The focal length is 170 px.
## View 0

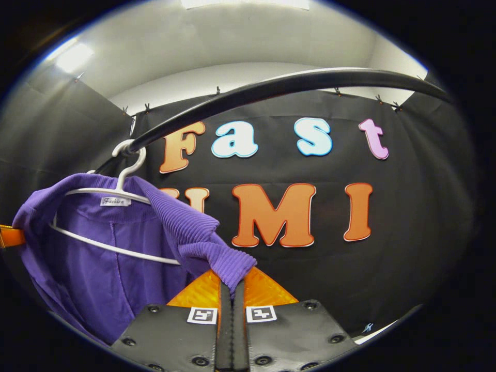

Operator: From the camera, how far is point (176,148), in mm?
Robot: about 846mm
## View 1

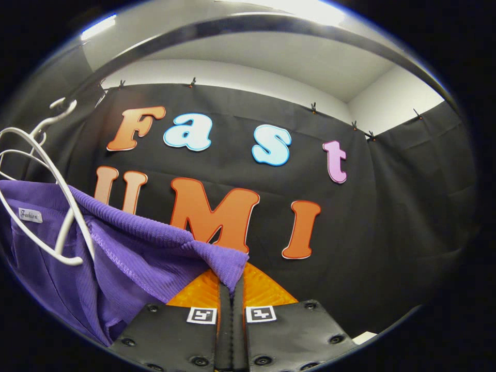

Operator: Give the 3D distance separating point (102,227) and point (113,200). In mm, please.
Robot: about 586mm
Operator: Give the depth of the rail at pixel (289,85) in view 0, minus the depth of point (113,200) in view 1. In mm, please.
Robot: -454mm
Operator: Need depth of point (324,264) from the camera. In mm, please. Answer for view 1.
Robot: about 715mm
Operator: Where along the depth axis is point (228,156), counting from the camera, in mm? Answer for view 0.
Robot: about 784mm
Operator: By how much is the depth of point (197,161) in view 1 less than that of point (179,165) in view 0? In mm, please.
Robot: 140mm
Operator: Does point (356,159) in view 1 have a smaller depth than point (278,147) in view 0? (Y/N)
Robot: N
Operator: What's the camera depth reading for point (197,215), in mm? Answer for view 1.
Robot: about 617mm
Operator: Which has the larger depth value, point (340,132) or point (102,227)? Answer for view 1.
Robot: point (340,132)
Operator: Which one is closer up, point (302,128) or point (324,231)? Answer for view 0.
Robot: point (324,231)
